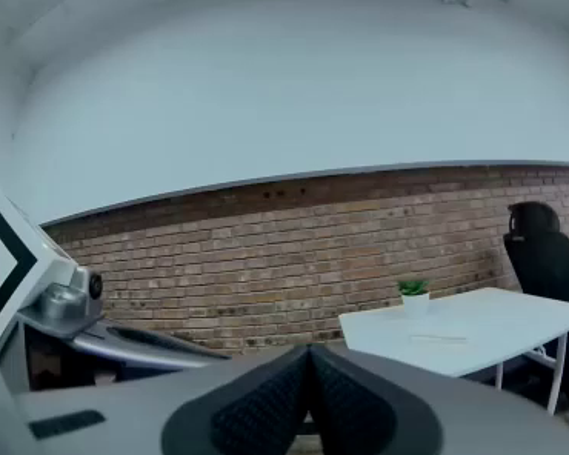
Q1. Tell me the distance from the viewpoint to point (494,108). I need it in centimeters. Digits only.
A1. 98

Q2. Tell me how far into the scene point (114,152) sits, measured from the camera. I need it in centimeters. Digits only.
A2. 124

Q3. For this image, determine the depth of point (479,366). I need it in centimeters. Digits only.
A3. 37

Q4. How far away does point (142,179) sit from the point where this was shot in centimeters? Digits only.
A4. 120

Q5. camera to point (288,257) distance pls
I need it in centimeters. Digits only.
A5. 120

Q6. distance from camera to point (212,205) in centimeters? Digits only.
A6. 128

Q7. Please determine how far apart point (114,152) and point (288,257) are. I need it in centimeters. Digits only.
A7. 122

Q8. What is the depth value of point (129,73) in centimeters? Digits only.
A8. 129

